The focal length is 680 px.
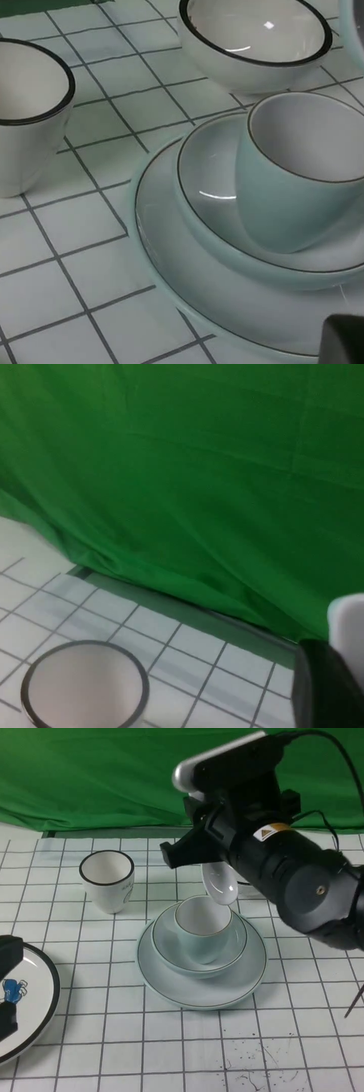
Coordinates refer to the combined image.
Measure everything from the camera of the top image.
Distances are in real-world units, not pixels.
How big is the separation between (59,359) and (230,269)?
11.3cm

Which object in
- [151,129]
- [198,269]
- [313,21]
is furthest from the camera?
[313,21]

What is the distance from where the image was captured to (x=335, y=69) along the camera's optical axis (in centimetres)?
59.6

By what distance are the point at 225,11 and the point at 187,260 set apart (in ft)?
0.771

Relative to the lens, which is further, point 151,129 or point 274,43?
point 274,43

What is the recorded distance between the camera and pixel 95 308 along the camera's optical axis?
0.371m

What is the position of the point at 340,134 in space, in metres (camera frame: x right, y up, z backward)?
(0.095, 0.029, -0.426)

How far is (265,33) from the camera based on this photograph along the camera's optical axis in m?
0.552

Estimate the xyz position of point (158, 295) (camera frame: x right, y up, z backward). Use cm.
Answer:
(-1.3, -6.5, -38.6)

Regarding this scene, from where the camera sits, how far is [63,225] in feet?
1.335

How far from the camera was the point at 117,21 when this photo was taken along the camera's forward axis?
1.896ft

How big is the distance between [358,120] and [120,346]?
191 millimetres

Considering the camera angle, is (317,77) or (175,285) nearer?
(175,285)

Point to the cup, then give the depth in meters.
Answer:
(299, 177), 0.361 meters

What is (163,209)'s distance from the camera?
16.42 inches

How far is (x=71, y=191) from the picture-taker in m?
0.429

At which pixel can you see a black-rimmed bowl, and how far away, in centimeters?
(254, 33), 55.2 centimeters

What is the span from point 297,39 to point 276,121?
150mm

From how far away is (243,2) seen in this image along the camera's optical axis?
551 mm
